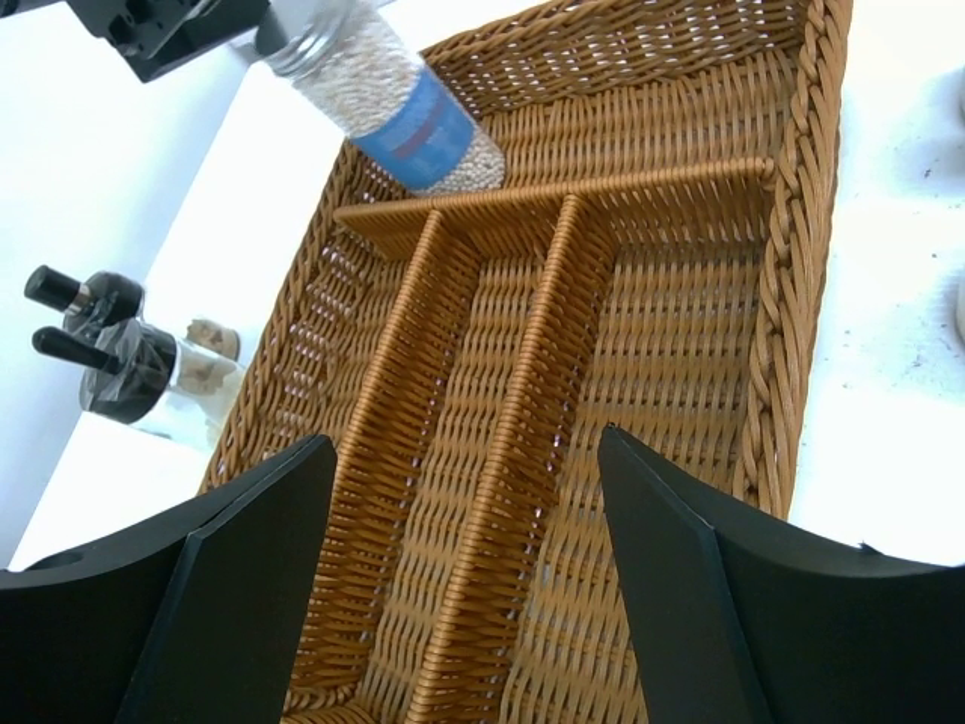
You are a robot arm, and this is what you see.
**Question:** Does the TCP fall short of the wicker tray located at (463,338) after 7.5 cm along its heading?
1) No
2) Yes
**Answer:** 2) Yes

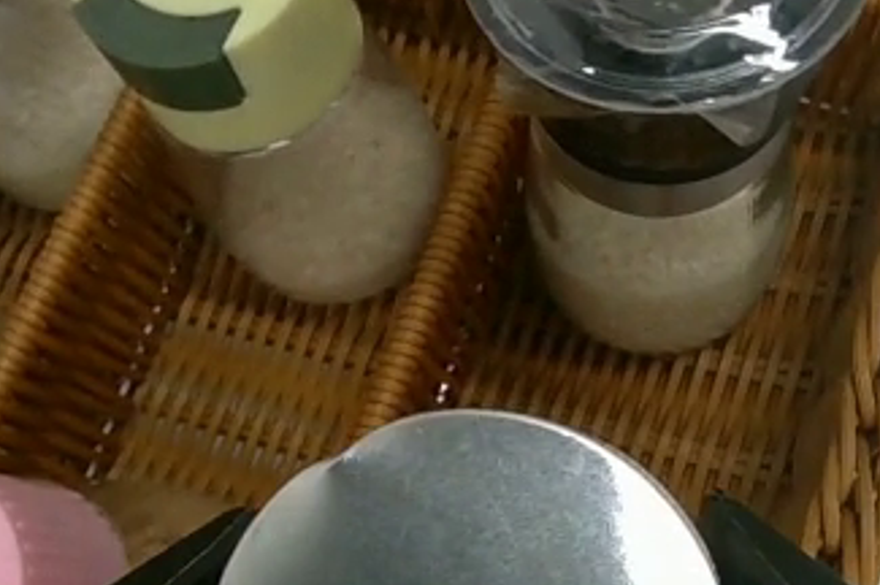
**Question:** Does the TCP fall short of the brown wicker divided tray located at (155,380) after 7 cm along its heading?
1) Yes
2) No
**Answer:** 1) Yes

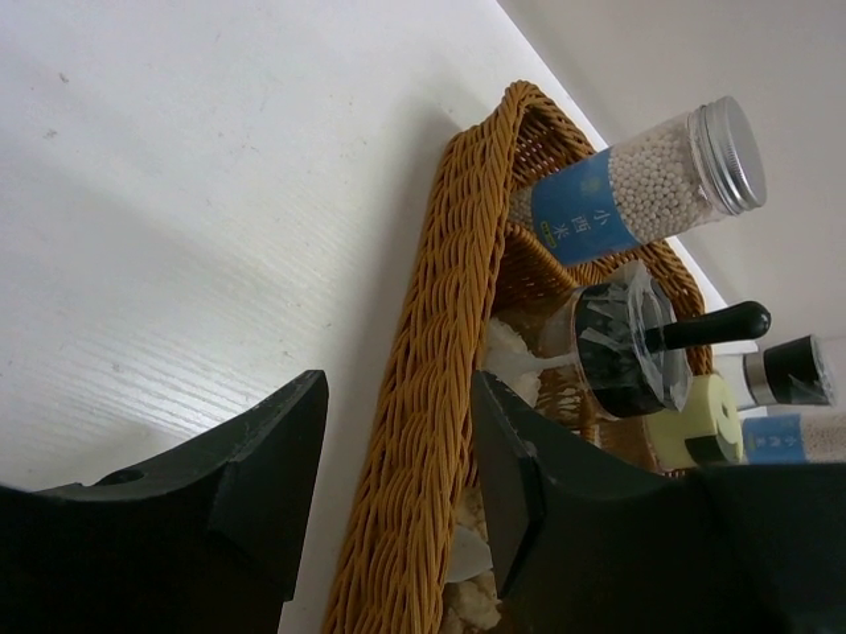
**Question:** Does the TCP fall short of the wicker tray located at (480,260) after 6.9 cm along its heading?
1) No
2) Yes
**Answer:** 2) Yes

